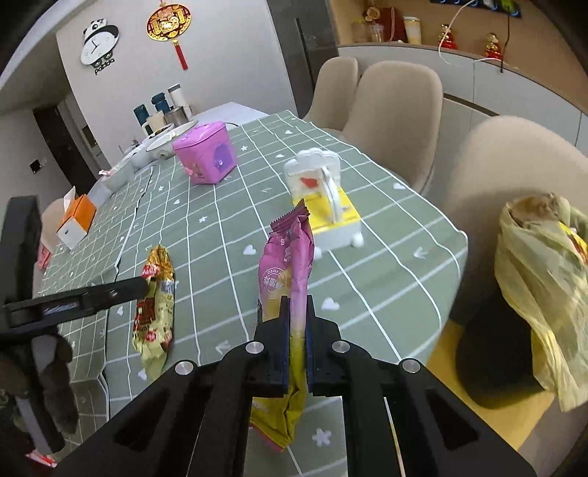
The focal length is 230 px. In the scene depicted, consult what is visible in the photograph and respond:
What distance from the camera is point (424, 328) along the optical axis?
14.7 cm

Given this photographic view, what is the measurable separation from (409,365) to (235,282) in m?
0.18

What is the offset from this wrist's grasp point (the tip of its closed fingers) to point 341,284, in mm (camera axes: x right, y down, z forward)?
(39, -4, 63)

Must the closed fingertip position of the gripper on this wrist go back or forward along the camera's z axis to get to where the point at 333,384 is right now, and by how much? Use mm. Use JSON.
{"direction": "back", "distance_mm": 64}

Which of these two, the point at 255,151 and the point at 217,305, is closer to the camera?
the point at 217,305

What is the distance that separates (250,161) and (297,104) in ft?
6.01

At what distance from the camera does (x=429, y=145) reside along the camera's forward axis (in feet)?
1.91

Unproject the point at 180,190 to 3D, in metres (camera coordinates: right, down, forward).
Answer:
(-0.215, -0.105, 0.381)

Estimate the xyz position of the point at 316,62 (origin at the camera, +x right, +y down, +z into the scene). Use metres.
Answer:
(0.152, -1.267, 1.176)

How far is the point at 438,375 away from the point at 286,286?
1.086 feet

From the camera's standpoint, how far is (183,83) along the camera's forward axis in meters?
1.34

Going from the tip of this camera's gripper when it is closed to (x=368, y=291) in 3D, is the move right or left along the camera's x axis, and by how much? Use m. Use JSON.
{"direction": "right", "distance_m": 0.060}

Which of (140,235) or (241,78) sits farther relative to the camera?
(241,78)

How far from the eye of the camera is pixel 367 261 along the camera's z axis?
201mm

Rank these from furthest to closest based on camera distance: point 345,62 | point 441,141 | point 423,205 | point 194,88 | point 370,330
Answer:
point 194,88, point 345,62, point 441,141, point 423,205, point 370,330

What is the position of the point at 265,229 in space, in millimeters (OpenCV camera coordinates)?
(-33, -19, 257)

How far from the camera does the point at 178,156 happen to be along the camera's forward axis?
1.064 feet

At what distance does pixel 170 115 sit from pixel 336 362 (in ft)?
3.61

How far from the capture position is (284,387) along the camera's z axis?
0.214ft

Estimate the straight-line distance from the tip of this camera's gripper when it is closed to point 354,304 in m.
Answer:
0.07

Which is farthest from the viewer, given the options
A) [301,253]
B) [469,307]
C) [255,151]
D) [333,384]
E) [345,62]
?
[345,62]

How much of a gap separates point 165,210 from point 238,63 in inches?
72.58

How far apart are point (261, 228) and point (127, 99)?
201.3cm

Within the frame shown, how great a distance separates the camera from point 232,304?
20.1 cm

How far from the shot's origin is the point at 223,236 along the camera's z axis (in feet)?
0.87

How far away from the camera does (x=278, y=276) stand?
127 mm

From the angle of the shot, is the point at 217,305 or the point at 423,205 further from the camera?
the point at 423,205
